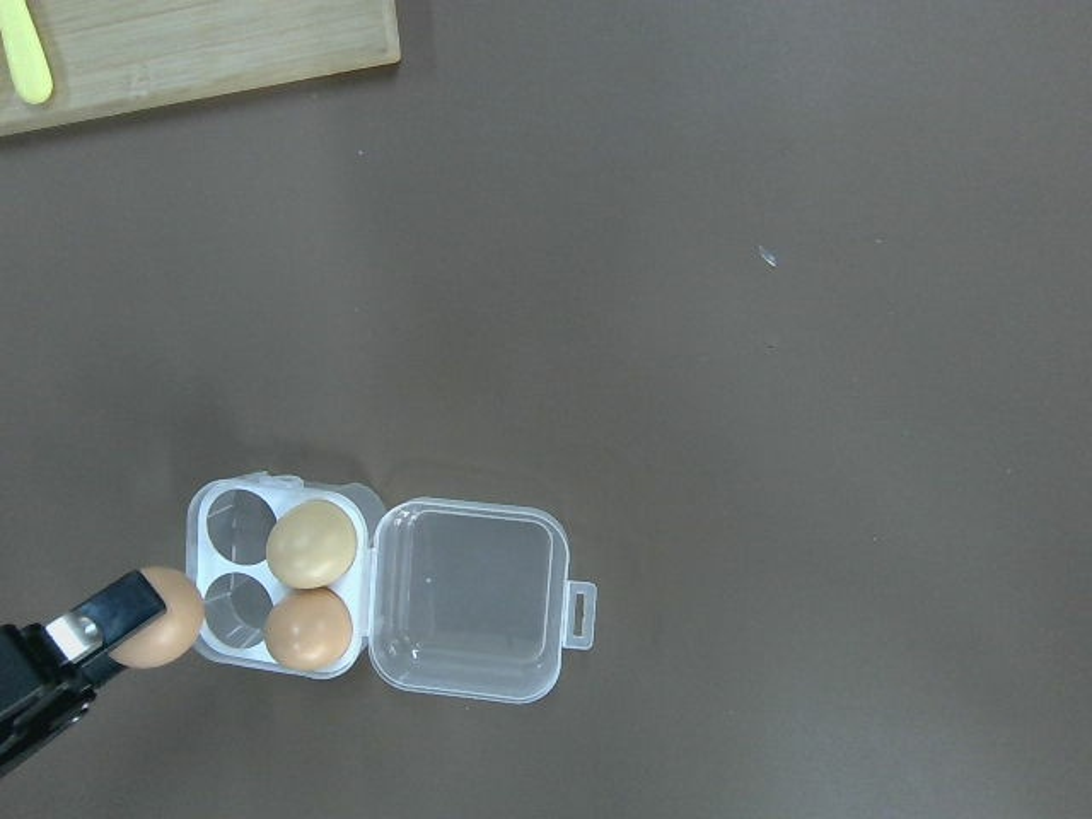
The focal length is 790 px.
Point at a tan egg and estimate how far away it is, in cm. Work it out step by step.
Location: (168, 635)
Edge pixels: (145, 668), (179, 572)
Apparent span = sqrt((179 - 145)^2 + (668 - 572)^2) = 102 px
True span: about 4.2 cm
Depth = focal length * true span / apparent span = 790 * 4.2 / 102 = 32.5 cm
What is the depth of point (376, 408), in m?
0.436
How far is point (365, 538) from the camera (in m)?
0.406
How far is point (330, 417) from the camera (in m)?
0.441
